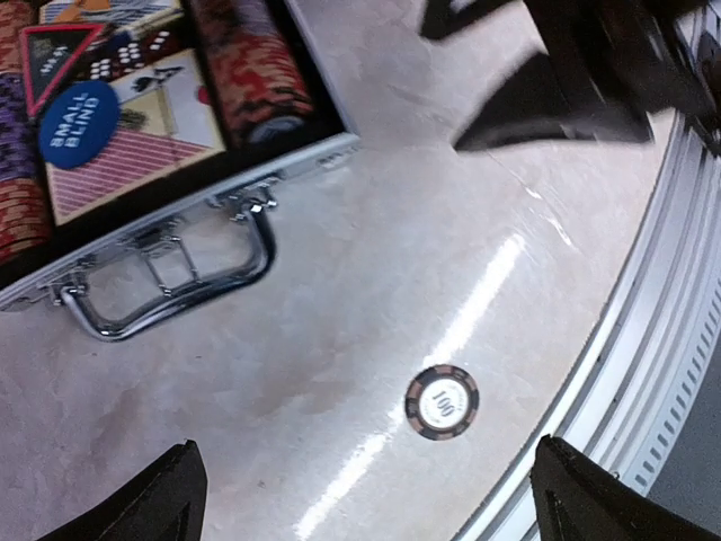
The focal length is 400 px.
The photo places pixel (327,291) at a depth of 192 millimeters.
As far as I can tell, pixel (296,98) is 157 millimeters from the camera.
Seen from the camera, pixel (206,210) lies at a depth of 166 millimeters.
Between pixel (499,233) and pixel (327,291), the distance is 99 millimeters.
